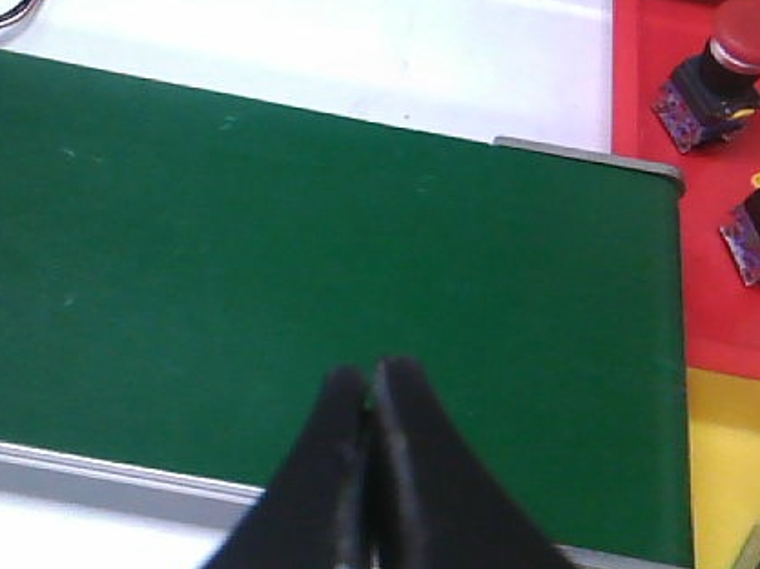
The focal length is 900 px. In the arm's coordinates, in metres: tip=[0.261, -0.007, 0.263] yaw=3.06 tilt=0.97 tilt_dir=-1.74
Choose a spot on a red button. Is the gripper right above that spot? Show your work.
Red button: pixel (753, 28)
Going straight down, the gripper lands: below the picture
Gap right in the picture ≈ 0.186 m
Gap up in the picture ≈ 0.241 m
Picture right, in the arm's axes = (cos(yaw), sin(yaw)) = (cos(3.06), sin(3.06)) = (-0.997, 0.082)
Picture up, in the arm's axes = (-sin(yaw), cos(yaw)) = (-0.082, -0.997)
Move = gap right × picture right + gap up × picture up = 0.186 × (-0.997, 0.082) + 0.241 × (-0.082, -0.997) = (-0.205, -0.225) m
Goal = tip + move = (0.261, -0.007) + (-0.205, -0.225) = (0.056, -0.232) m
Length of the move = √((-0.205)² + (-0.225)²) = 0.304 m
Lined up (within 0.02 m)? 0.304 ≥ 0.02, so no
